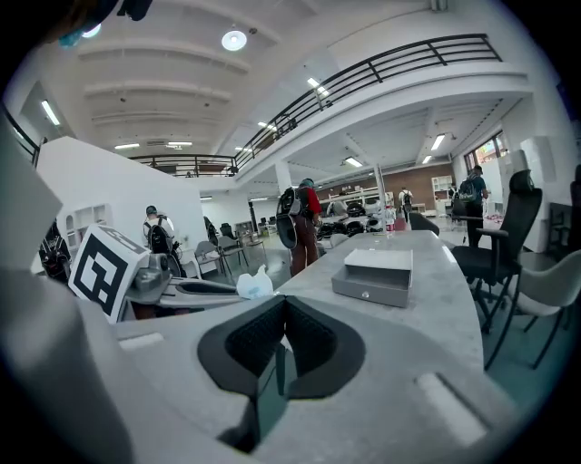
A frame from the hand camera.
Work out how far the pale wad at [256, 284] is from the camera's viewpoint. Use mm. No need to be exact. Digits only.
146
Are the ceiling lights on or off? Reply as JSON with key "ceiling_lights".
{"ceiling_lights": "on"}
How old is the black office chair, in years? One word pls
Unknown
From where this photo was taken, how far away is the spot at [359, 276] in mm? No need to be exact. Digits only.
471
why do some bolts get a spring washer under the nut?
It's meant to keep tension on the joint so the nut is less likely to work loose.
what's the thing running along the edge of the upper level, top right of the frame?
It's a black metal railing.
how far the pale wad at [256, 284] from the spot at [196, 200]
Use mm. No need to be exact. Digits only.
3426
